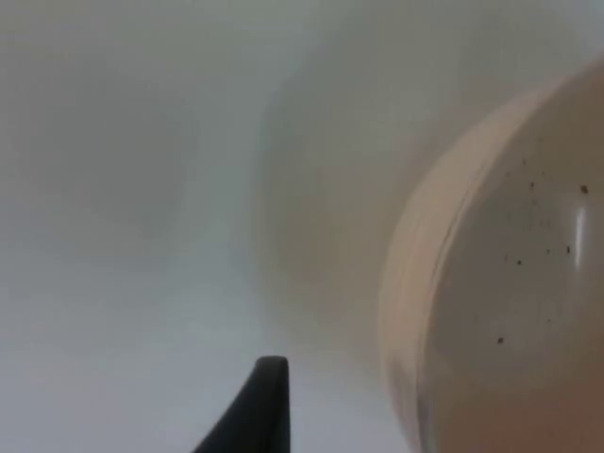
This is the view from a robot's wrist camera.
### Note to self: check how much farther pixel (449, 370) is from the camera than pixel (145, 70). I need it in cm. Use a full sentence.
Along the depth axis, pixel (449, 370) lies beyond pixel (145, 70) by 4 centimetres.

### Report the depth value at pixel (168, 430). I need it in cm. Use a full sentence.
The distance between the camera and pixel (168, 430) comes out to 18 centimetres.

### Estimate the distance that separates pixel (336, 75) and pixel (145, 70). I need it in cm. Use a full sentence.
The vector from pixel (336, 75) to pixel (145, 70) has a length of 6 centimetres.

